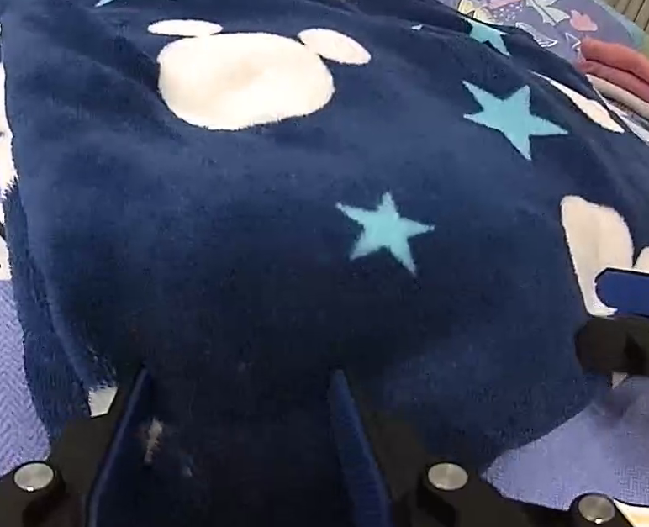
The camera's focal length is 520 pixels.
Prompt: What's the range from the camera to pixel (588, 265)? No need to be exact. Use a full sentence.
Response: Relative to the camera, pixel (588, 265) sits at a depth of 19 cm.

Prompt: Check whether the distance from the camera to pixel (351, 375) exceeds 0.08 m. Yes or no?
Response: yes

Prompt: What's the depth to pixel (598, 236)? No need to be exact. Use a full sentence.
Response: Along the camera's viewing axis, pixel (598, 236) is 20 cm out.

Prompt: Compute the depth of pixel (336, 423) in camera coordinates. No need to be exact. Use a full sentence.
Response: Looking through the camera, pixel (336, 423) is about 11 cm away.

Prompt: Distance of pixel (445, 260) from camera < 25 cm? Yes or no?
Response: yes

